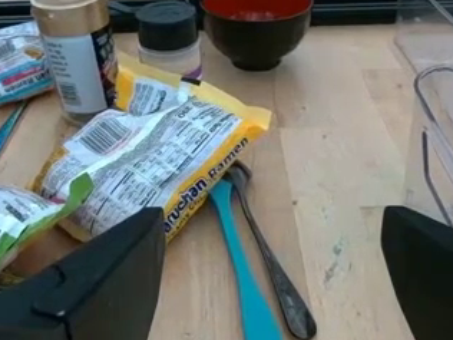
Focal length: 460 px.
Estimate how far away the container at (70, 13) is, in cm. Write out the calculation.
Actual span ~ 5.6 cm
Edges: (47, 61), (113, 40)
Span in pixels = sqrt((113 - 47)**2 + (61 - 40)**2) = 69 px
Distance = focal length * actual span / span in pixels = 460 * 5.6 / 69 = 37.3 cm
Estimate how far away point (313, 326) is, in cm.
25.5
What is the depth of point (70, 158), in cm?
31.5
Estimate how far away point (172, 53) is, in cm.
33.9
